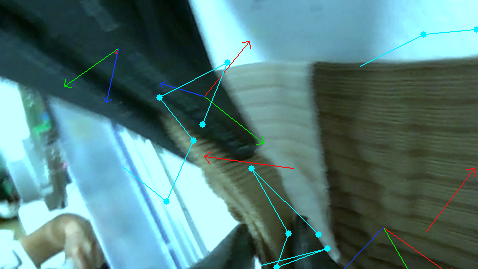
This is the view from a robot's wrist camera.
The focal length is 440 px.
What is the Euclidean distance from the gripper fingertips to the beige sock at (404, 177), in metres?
The fingertips are 0.049 m from the beige sock at (404, 177).
